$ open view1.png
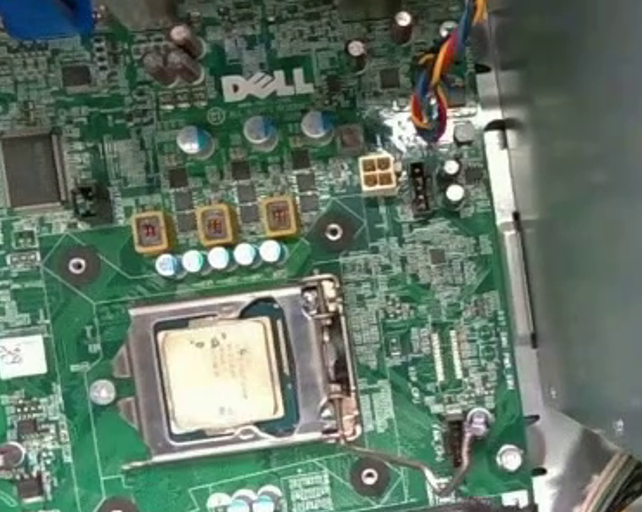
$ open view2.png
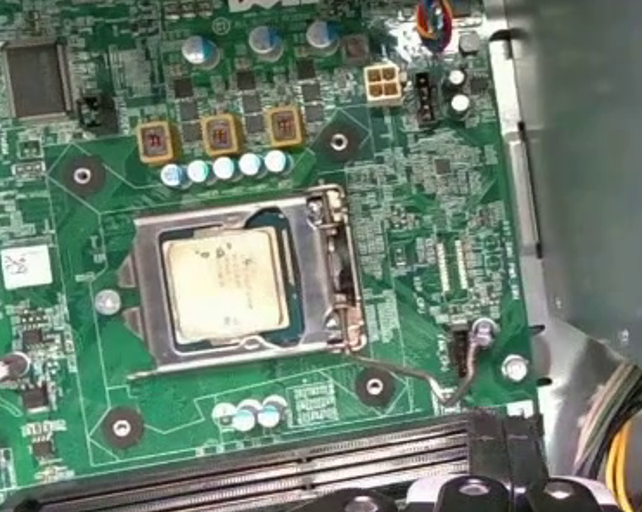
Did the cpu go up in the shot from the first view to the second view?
yes
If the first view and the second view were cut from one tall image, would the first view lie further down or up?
up
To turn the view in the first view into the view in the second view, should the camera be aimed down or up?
down
